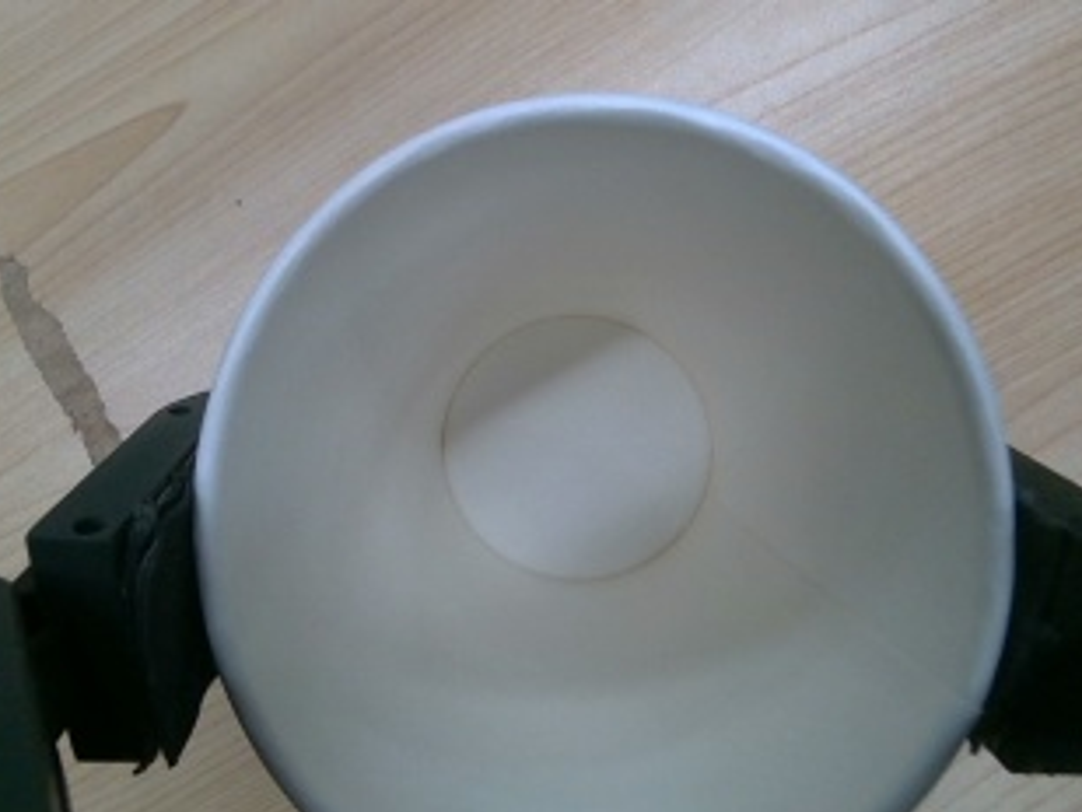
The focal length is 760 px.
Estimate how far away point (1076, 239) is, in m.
0.158
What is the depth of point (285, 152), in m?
0.166
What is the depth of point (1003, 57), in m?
0.160
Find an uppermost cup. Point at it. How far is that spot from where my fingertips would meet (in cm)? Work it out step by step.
Where the fingertips would meet: pixel (530, 470), depth ≈ 11.4 cm
Uppermost cup: pixel (607, 488), depth ≈ 12.9 cm
Ahead = object depth − fingertip depth = 12.9 − 11.4 = 1.5 cm
Right of the fingertips ≈ 1.4 cm
Down from the fingertips ≈ 0.4 cm
Distance = √(ahead² + right² + down²) = √(1.5² + 1.4² + 0.4²) = 2.1 cm
